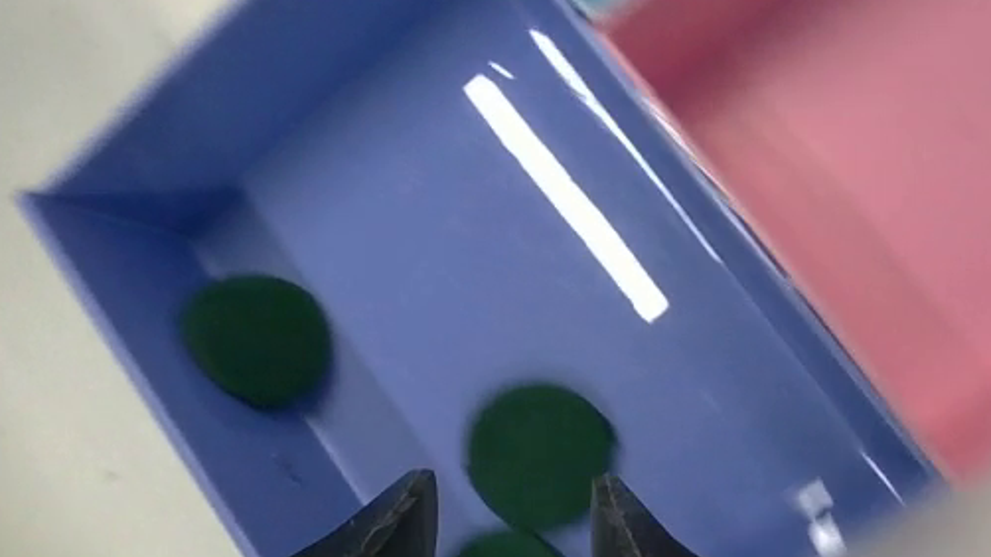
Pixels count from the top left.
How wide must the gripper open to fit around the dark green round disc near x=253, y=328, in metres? 0.051 m
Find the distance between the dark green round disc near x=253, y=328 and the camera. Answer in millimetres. 273 mm
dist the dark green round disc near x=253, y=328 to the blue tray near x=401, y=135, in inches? 3.5 in
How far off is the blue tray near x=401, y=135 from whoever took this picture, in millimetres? 284 mm
